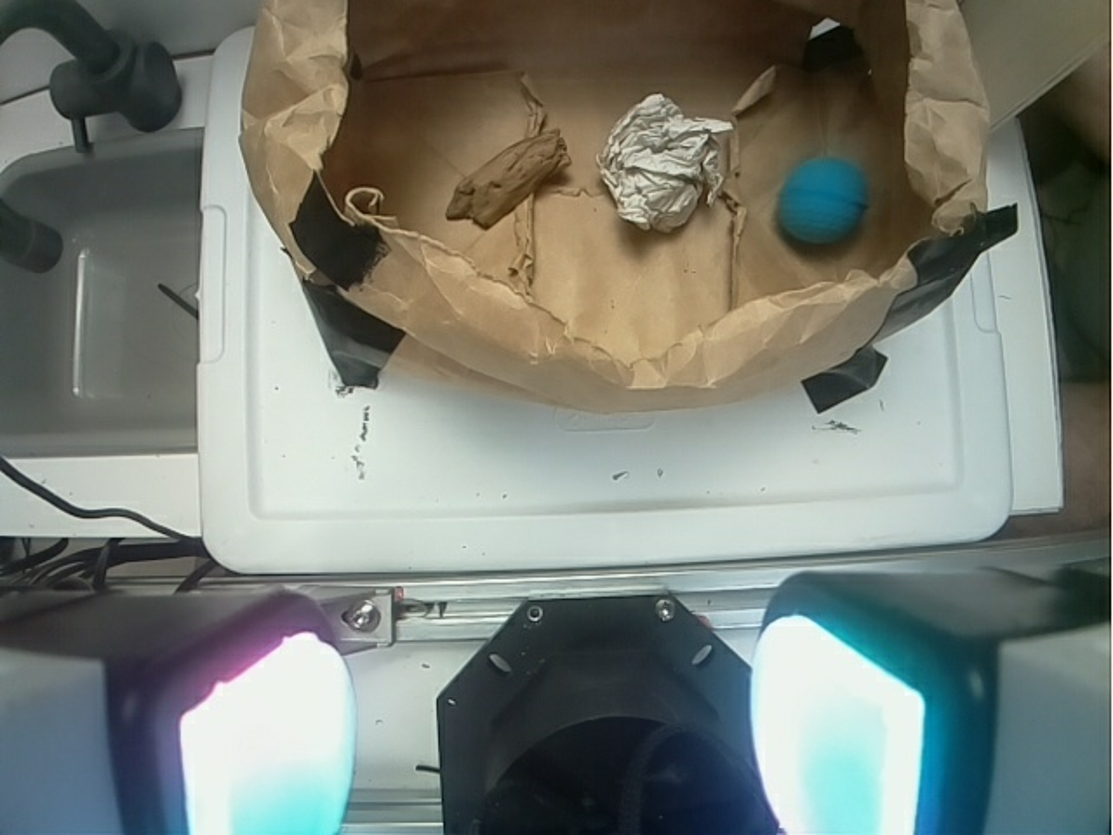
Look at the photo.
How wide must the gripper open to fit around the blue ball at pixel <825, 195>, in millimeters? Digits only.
37
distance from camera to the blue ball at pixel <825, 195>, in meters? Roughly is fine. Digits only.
0.25
